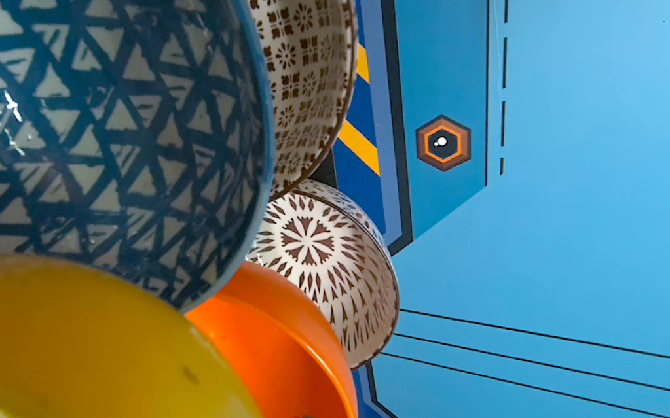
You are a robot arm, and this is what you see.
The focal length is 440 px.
Is the surface at <323, 307> farther from the camera than the surface at <596, 146>, or is it the other way around? -> surface at <596, 146>
